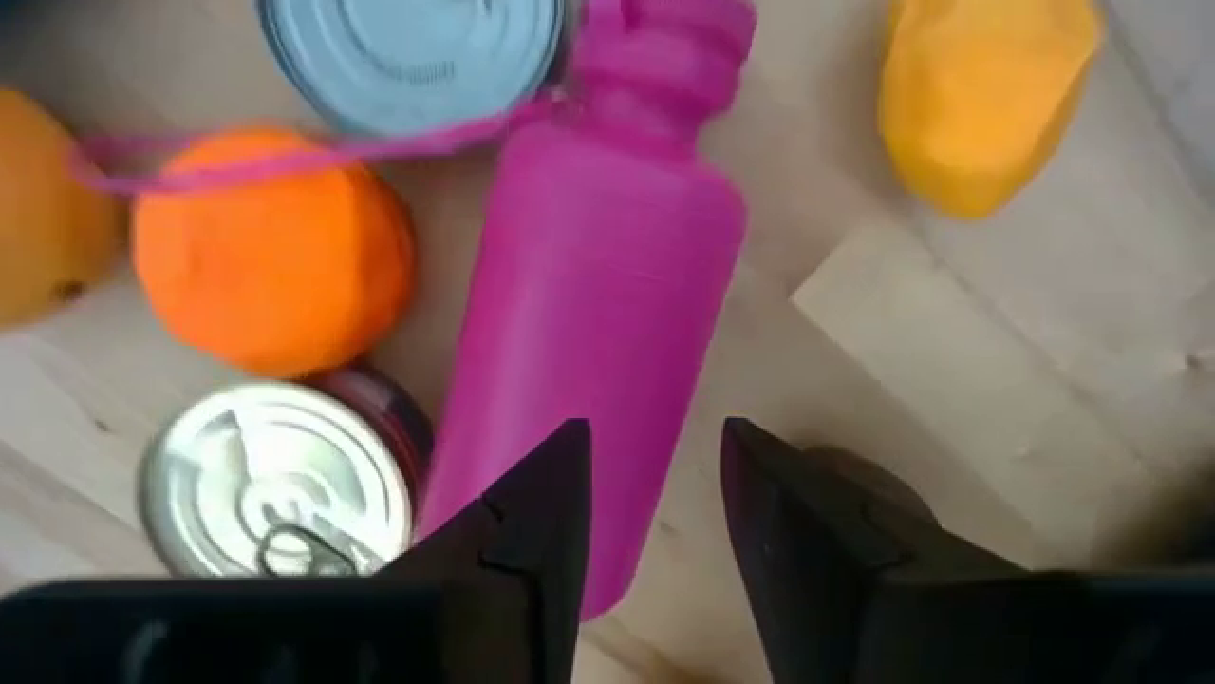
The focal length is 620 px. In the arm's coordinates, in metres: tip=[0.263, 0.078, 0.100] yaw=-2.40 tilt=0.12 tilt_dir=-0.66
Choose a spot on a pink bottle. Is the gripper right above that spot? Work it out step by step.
Pink bottle: at (608, 266)
Going straight down, the gripper lands at: (648, 362)
Gap right in the image ≈ -0.011 m
Gap up in the image ≈ 0.025 m
Image right, in the arm's axes = (cos(yaw), sin(yaw)) = (cos(-2.40), sin(-2.40)) = (-0.737, -0.675)
Image up, in the arm's axes = (-sin(yaw), cos(yaw)) = (0.675, -0.737)
Move = gap right * image right + gap up * image up = -0.011 * (-0.737, -0.675) + 0.025 * (0.675, -0.737) = (0.025, -0.011) m
New position = tip + move = (0.263, 0.078) + (0.025, -0.011) = (0.288, 0.067) m
Length of the move = sqrt(0.025^2 + (-0.011)^2) = 0.027 m
Lined up (within 0.02 m)? 0.027 >= 0.02, so no
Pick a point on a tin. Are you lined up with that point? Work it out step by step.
Tin: at (276, 483)
Going straight down, the gripper lands at: (648, 362)
Gap right in the image ≈ -0.116 m
Gap up in the image ≈ -0.047 m
Image right, in the arm's axes = (cos(yaw), sin(yaw)) = (cos(-2.40), sin(-2.40)) = (-0.737, -0.675)
Image up, in the arm's axes = (-sin(yaw), cos(yaw)) = (0.675, -0.737)
Move = gap right * image right + gap up * image up = -0.116 * (-0.737, -0.675) + (-0.047) * (0.675, -0.737) = (0.054, 0.113) m
New position = tip + move = (0.263, 0.078) + (0.054, 0.113) = (0.317, 0.191) m
Length of the move = sqrt(0.054^2 + 0.113^2) = 0.125 m
Lined up (within 0.02 m)? 0.125 >= 0.02, so no
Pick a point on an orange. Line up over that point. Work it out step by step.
Orange: at (276, 247)
Going straight down, the gripper lands at: (648, 362)
Gap right in the image ≈ -0.098 m
Gap up in the image ≈ 0.029 m
Image right, in the arm's axes = (cos(yaw), sin(yaw)) = (cos(-2.40), sin(-2.40)) = (-0.737, -0.675)
Image up, in the arm's axes = (-sin(yaw), cos(yaw)) = (0.675, -0.737)
Move = gap right * image right + gap up * image up = -0.098 * (-0.737, -0.675) + 0.029 * (0.675, -0.737) = (0.092, 0.045) m
New position = tip + move = (0.263, 0.078) + (0.092, 0.045) = (0.355, 0.123) m
Length of the move = sqrt(0.092^2 + 0.045^2) = 0.102 m
Lined up before the move (within 0.02 m)? 0.102 >= 0.02, so no
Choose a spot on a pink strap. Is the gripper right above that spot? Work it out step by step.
Pink strap: at (190, 154)
Going straight down, the gripper lands at: (648, 362)
Gap right in the image ≈ -0.121 m
Gap up in the image ≈ 0.053 m
Image right, in the arm's axes = (cos(yaw), sin(yaw)) = (cos(-2.40), sin(-2.40)) = (-0.737, -0.675)
Image up, in the arm's axes = (-sin(yaw), cos(yaw)) = (0.675, -0.737)
Move = gap right * image right + gap up * image up = -0.121 * (-0.737, -0.675) + 0.053 * (0.675, -0.737) = (0.125, 0.043) m
New position = tip + move = (0.263, 0.078) + (0.125, 0.043) = (0.388, 0.121) m
Length of the move = sqrt(0.125^2 + 0.043^2) = 0.132 m
Lined up (within 0.02 m)? 0.132 >= 0.02, so no
